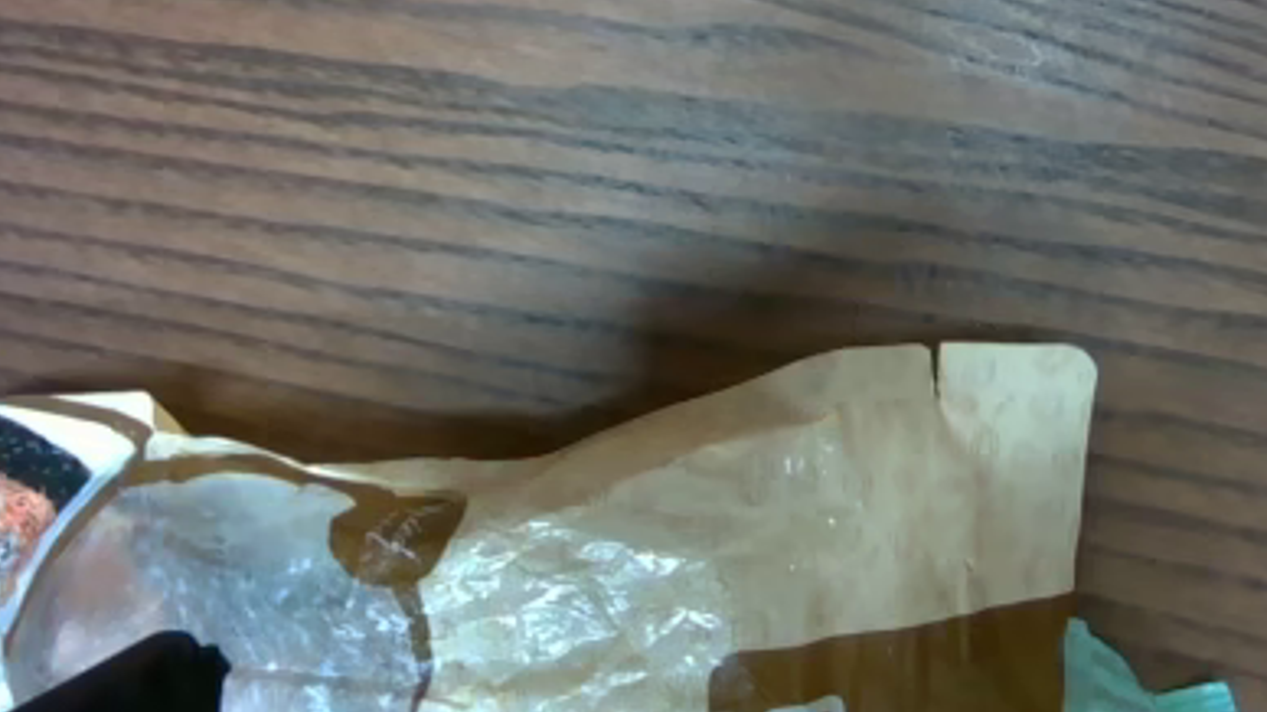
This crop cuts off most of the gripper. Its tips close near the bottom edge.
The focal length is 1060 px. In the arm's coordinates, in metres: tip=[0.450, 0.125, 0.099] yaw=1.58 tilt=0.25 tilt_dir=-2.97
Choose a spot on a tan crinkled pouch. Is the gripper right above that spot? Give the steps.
Tan crinkled pouch: pixel (706, 622)
Going straight down, the gripper lands at: (799, 463)
Gap right in the image ≈ -0.013 m
Gap up in the image ≈ -0.023 m
Image right, in the arm's axes = (cos(yaw), sin(yaw)) = (cos(1.58), sin(1.58)) = (-0.009, 1.000)
Image up, in the arm's axes = (-sin(yaw), cos(yaw)) = (-1.000, -0.009)
Move = gap right · image right + gap up · image up = -0.013 · (-0.009, 1.000) + (-0.023) · (-1.000, -0.009) = (0.023, -0.013) m
New position = tip + move = (0.450, 0.125) + (0.023, -0.013) = (0.473, 0.112) m
Distance to move = √(0.023² + (-0.013)²) = 0.026 m
Lined up (within 0.02 m)? 0.026 ≥ 0.02, so no
